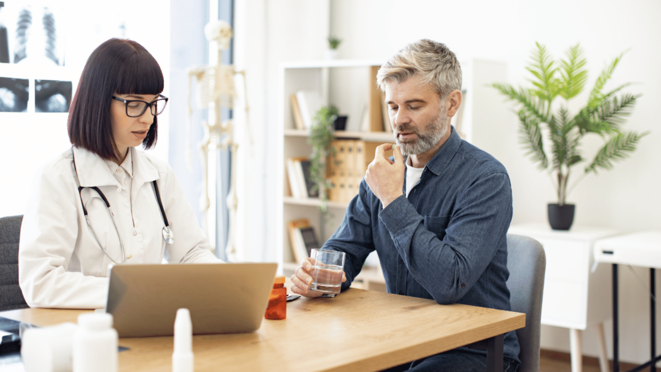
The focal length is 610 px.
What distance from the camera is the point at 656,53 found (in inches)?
131

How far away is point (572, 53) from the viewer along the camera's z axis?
10.4 feet

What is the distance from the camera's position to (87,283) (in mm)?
1429

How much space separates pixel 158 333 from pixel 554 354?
3037 millimetres

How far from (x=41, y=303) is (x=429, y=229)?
3.35ft

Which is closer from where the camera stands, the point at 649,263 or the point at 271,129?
the point at 649,263

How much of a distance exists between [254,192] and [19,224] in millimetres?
2715

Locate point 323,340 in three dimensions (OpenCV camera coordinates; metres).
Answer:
(-0.01, 0.31, 1.22)

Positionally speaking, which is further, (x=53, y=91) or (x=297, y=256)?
(x=297, y=256)

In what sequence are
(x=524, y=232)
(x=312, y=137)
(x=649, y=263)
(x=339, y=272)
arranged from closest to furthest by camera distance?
(x=339, y=272)
(x=649, y=263)
(x=524, y=232)
(x=312, y=137)

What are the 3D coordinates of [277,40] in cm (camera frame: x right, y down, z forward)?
(-38, -106, 445)

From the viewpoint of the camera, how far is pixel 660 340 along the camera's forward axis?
3.35m

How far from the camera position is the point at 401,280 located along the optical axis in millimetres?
1803

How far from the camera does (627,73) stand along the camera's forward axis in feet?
11.1

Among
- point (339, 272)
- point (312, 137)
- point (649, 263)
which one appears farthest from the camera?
point (312, 137)

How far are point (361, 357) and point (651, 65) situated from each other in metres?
2.95

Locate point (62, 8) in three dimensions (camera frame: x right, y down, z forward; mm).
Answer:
(-1381, -916, 3156)

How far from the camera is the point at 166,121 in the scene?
386cm

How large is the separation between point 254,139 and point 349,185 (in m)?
0.82

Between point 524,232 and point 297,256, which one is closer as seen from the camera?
point 524,232

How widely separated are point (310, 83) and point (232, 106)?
0.81 m

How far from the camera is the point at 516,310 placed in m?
1.78

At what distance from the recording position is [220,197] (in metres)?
4.30
